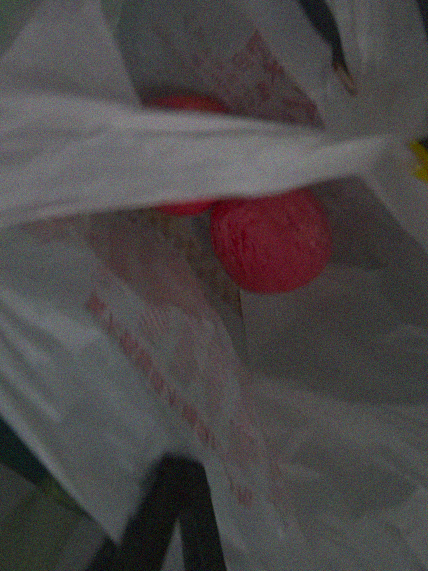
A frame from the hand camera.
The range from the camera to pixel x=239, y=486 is 18cm.
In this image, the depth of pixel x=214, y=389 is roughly 19cm.
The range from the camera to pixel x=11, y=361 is 15cm.
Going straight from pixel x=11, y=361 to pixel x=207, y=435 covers 7cm.
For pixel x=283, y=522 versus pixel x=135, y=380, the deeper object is pixel x=283, y=522.
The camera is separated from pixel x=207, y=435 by 18cm.
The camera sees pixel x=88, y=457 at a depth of 16cm.
